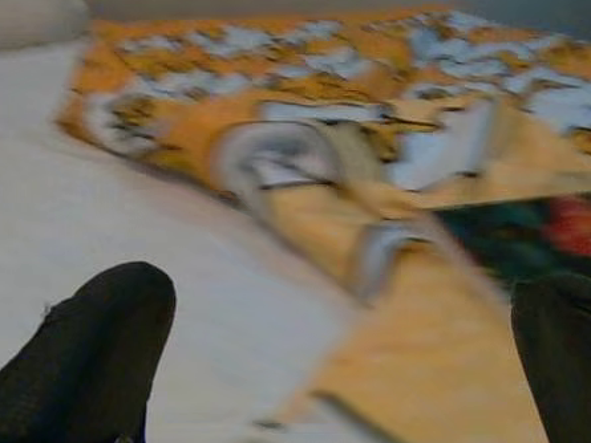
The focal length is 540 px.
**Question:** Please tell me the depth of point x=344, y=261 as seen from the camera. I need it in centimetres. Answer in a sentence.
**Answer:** The range from the camera to point x=344, y=261 is 37.8 cm.

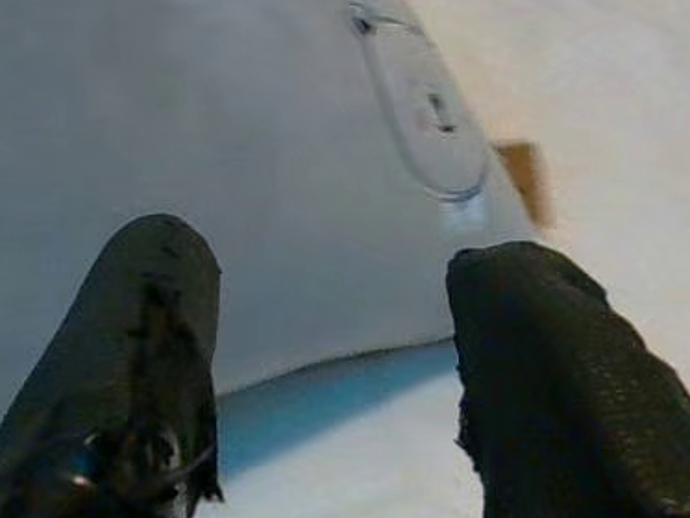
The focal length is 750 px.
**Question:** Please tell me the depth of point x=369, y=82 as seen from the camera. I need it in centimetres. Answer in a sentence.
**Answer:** The range from the camera to point x=369, y=82 is 26.4 cm.

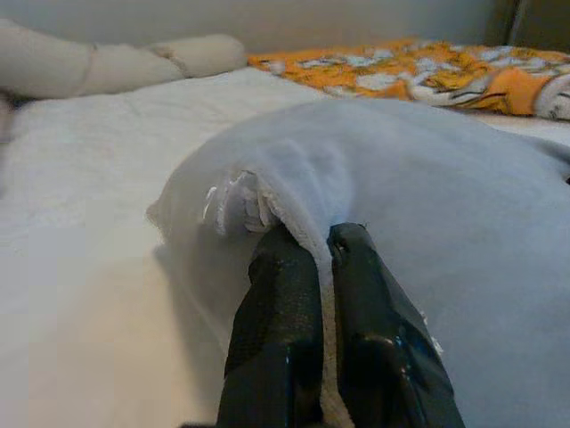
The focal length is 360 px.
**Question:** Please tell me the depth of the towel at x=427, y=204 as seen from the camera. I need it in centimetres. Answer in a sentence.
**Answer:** The range from the camera to the towel at x=427, y=204 is 11.6 cm.

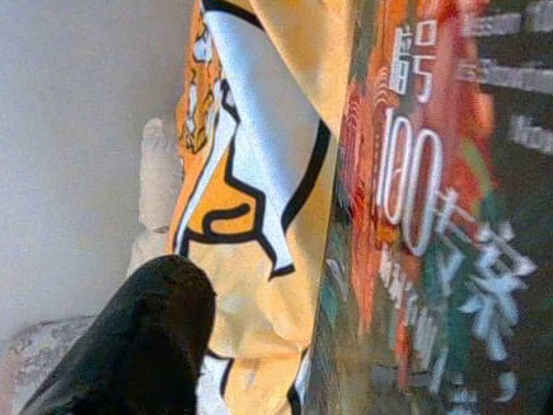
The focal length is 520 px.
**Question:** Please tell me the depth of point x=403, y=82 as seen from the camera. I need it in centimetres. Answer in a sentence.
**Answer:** The range from the camera to point x=403, y=82 is 10.5 cm.

